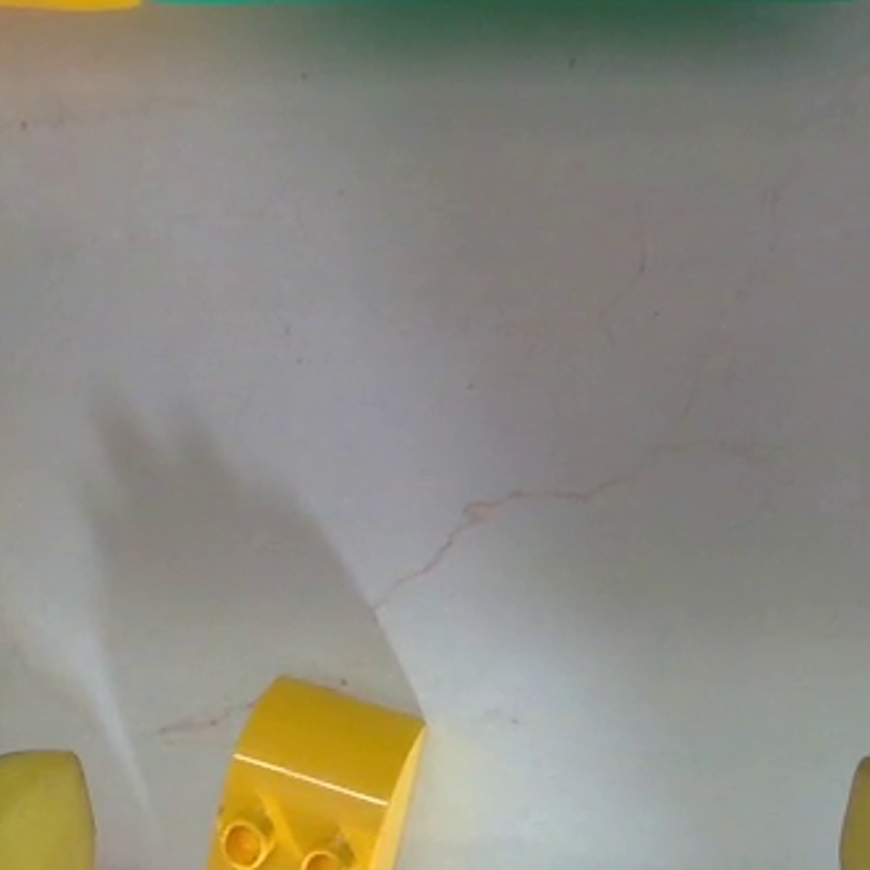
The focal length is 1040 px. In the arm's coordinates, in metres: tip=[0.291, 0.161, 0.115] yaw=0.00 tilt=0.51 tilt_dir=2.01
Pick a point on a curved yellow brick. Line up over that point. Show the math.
Curved yellow brick: at (311, 852)
Spot straight below the gripper: (591, 612)
Gap right in the image ≈ -0.046 m
Gap up in the image ≈ -0.041 m
Image right, in the arm's axes = (cos(yaw), sin(yaw)) = (cos(0.00), sin(0.00)) = (1.000, 0.000)
Image up, in the arm's axes = (-sin(yaw), cos(yaw)) = (0.000, 1.000)
Move = gap right × image right + gap up × image up = -0.046 × (1.000, 0.000) + (-0.041) × (0.000, 1.000) = (-0.046, -0.041) m
New position = tip + move = (0.291, 0.161) + (-0.046, -0.041) = (0.245, 0.120) m
Distance to move = √((-0.046)² + (-0.041)²) = 0.062 m
Lined up already (within 0.02 m)? 0.062 ≥ 0.02, so no
